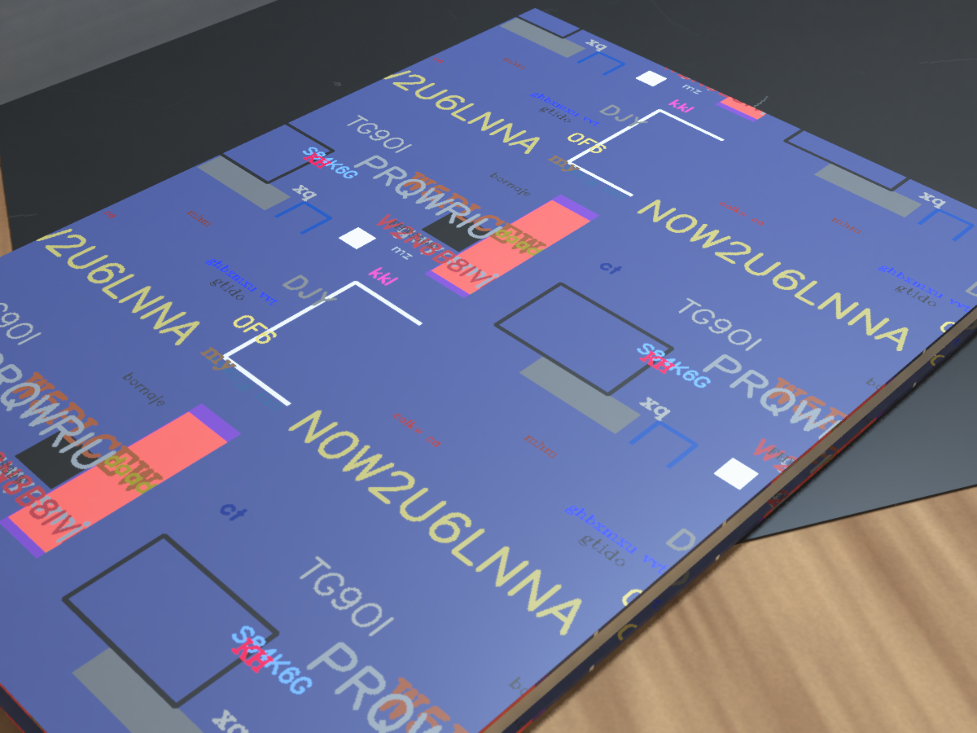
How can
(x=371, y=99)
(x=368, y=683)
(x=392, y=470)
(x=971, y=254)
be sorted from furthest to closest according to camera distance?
(x=371, y=99) → (x=971, y=254) → (x=392, y=470) → (x=368, y=683)

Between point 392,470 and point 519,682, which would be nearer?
point 519,682

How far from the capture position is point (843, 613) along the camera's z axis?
0.222 m

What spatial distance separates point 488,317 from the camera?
0.854ft

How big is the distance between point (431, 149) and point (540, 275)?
49mm

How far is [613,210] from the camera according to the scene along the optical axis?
28.8 cm

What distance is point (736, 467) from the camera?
0.232m

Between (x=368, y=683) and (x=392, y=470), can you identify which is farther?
(x=392, y=470)

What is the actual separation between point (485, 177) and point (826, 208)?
0.229 ft

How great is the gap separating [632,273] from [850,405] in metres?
0.050

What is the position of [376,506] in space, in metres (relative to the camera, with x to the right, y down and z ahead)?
(-0.018, 0.022, 0.223)

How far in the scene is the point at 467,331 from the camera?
257mm

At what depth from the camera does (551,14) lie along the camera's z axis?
37.2cm

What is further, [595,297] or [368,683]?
[595,297]

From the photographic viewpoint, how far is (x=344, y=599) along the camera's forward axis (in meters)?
0.209

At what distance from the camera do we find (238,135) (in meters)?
0.322

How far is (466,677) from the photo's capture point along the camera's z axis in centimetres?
19.9

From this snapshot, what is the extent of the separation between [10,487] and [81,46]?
149 millimetres

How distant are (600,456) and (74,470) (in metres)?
0.084

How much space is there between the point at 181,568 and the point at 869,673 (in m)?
0.104

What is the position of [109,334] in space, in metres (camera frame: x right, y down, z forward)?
(-0.067, -0.006, 0.254)

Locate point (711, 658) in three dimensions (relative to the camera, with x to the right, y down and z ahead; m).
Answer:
(0.033, 0.044, 0.215)

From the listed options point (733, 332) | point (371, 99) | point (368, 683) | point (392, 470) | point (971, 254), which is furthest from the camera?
point (371, 99)
